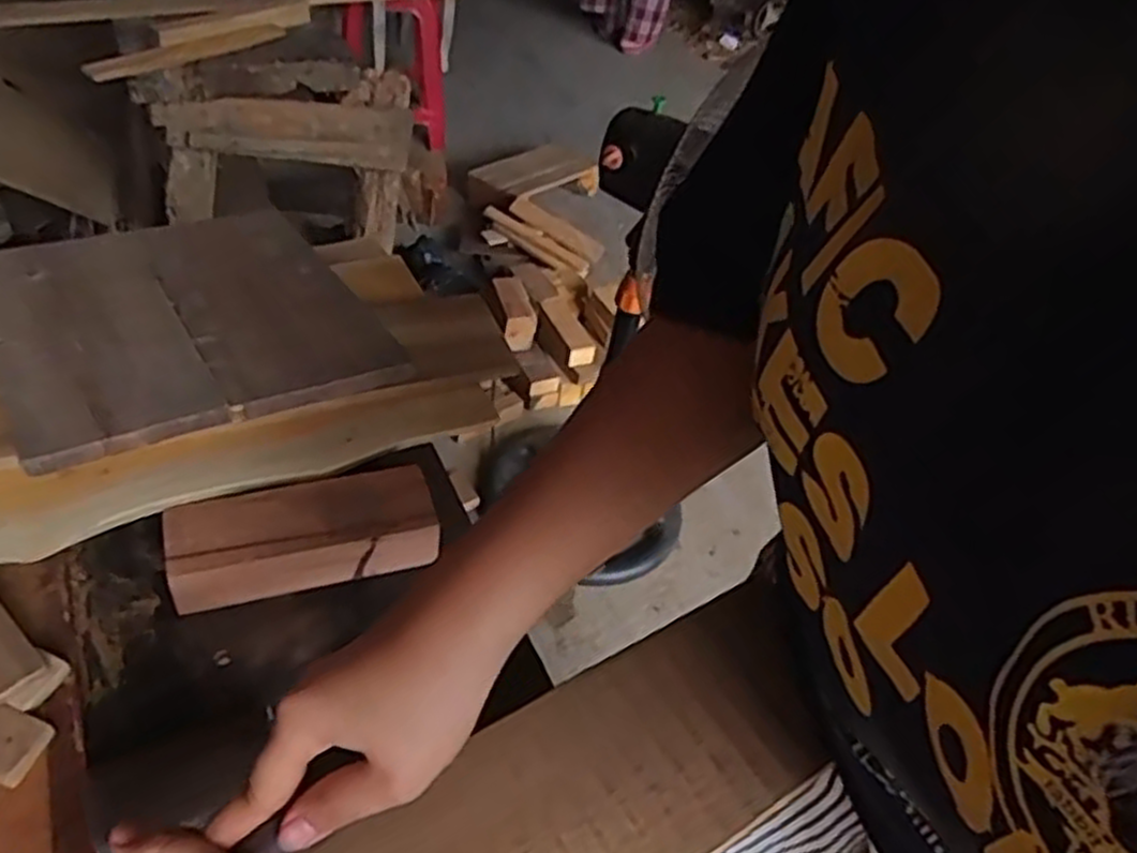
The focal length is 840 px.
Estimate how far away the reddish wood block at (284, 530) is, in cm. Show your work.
Edges: (164, 565), (435, 509)
Physical size ≈ 19.5 cm
Size in the image = √((435 - 164)² + (565 - 509)²) = 277 px
Depth = focal length × physical size / size in the image = 840 × 19.5 / 277 = 59.1 cm
